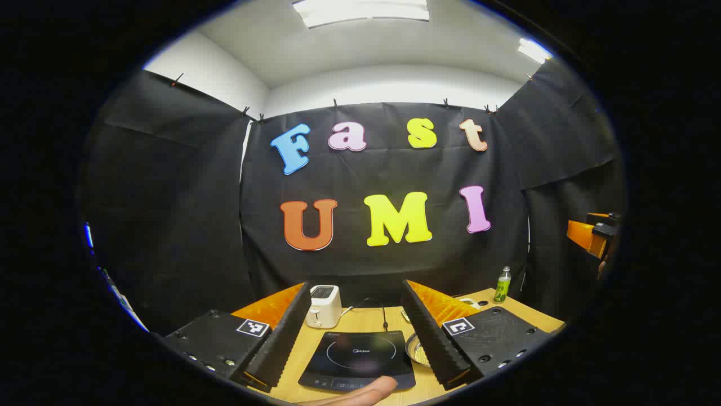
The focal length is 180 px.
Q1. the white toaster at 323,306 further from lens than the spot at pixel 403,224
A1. nope

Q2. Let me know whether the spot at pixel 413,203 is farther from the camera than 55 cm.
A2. yep

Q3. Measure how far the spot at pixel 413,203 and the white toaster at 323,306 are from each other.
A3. around 70.0 cm

